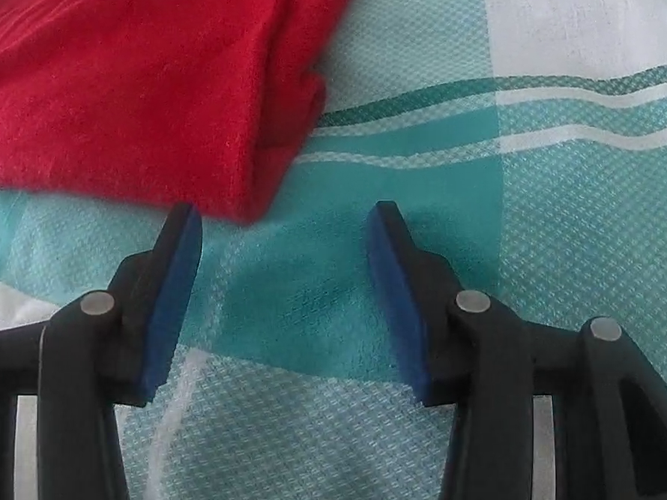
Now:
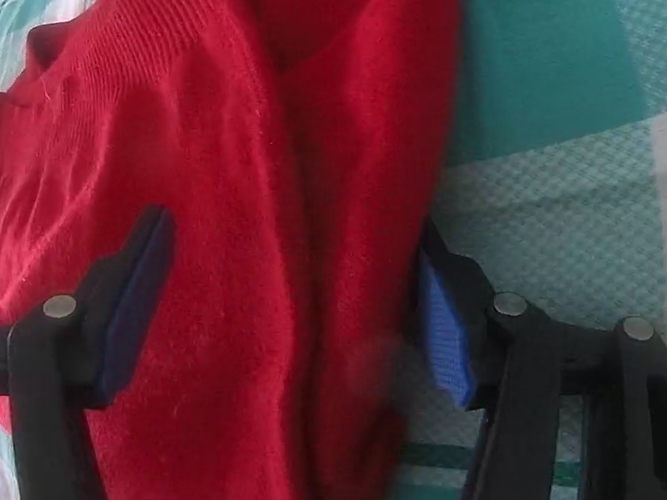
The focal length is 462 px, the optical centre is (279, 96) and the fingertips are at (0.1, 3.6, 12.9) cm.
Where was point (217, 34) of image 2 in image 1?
out of view
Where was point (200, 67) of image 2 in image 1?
out of view
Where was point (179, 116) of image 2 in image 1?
out of view
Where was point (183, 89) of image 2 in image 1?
out of view
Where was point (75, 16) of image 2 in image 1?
out of view
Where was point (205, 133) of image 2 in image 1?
out of view
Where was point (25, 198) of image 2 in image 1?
[47, 5]
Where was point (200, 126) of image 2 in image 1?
out of view
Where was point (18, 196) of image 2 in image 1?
[39, 5]
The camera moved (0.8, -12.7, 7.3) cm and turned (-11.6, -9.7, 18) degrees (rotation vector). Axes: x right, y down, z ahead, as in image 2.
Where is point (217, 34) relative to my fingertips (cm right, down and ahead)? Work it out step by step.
Same point in image 1: out of view, so can't triangulate
Estimated depth: about 14.0 cm
Right of the camera = (x - centre x) * depth / focal length = (217 - 279) * 14.0 / 462 = -1.9 cm
Down from the camera = (y - centre y) * depth / focal length = (34 - 96) * 14.0 / 462 = -1.9 cm
From the fingertips = (right, down, depth) - fingertips = (-1.9, -1.9, 14.0) - (0.1, 3.6, 12.9) = (-2.0, -5.5, 1.1) cm
Between the fingers? no
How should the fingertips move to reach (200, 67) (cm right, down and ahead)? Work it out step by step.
Same point in image 1: out of view, so can't triangulate
Estimated depth: about 14.5 cm
Right of the camera = (x - centre x) * depth / focal length = (200 - 279) * 14.5 / 462 = -2.5 cm
Down from the camera = (y - centre y) * depth / focal length = (67 - 96) * 14.5 / 462 = -0.9 cm
From the fingertips = (right, down, depth) - fingertips = (-2.5, -0.9, 14.5) - (0.1, 3.6, 12.9) = (-2.6, -4.5, 1.6) cm
Between the fingers? no
